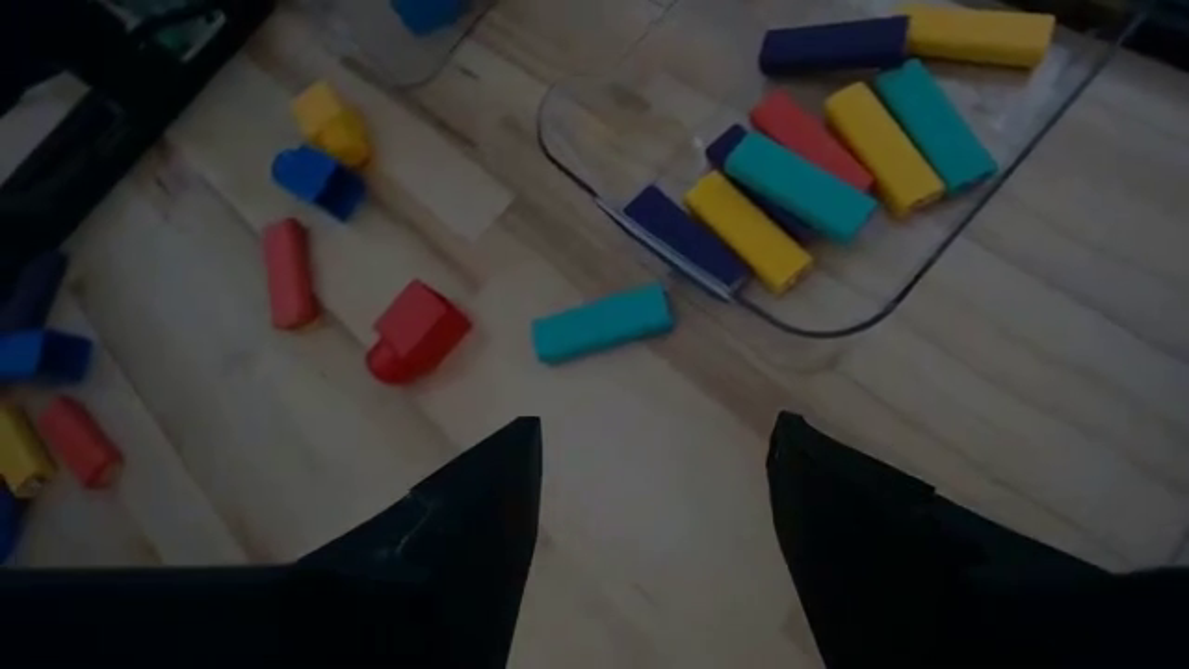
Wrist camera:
1. Which of the two, the blue block seen at (628, 316) or the long red block seen at (80, 445), is further from the camera?
long red block
2. how long is the blue block seen at (628, 316) actually, not in the image
I need it in m. Just the number.
0.076
3. Is the width of the blue block seen at (628, 316) above 0.07 meters?
No.
4. I want to know how far the long red block seen at (80, 445) is from the blue block seen at (628, 316). I need it in m. Just the number.
0.383
